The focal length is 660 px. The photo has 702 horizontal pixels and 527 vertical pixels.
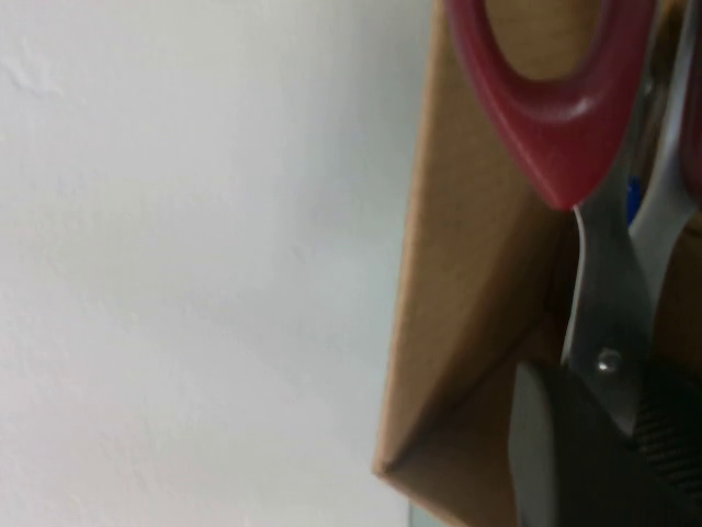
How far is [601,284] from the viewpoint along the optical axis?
4.37 inches

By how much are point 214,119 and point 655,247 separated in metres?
0.189

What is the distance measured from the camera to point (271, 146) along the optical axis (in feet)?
0.889

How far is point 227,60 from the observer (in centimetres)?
25.3

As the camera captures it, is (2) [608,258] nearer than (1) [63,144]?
Yes

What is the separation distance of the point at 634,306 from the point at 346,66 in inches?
7.23

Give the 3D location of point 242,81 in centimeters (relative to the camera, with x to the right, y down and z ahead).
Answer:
(-4.0, -7.6, 25.8)

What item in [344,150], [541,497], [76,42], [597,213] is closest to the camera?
[541,497]

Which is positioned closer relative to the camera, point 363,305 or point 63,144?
point 63,144

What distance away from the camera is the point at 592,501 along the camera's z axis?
0.068 m

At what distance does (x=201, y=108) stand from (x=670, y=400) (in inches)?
8.00

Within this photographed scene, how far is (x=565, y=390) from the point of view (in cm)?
9.8

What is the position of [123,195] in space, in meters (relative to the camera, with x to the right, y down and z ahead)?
(-0.086, -0.032, 0.258)

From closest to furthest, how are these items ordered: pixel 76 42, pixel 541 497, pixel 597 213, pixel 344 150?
1. pixel 541 497
2. pixel 597 213
3. pixel 76 42
4. pixel 344 150

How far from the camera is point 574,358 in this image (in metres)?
0.115

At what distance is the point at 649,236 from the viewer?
10.9 centimetres

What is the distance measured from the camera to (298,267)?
29.7cm

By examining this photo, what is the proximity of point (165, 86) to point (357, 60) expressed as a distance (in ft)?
0.249

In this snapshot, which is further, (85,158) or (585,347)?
(85,158)

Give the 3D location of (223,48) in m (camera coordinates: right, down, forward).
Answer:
(-0.046, -0.086, 0.250)

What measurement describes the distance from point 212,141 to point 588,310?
0.186m

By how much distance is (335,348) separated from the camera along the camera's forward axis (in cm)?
32.5
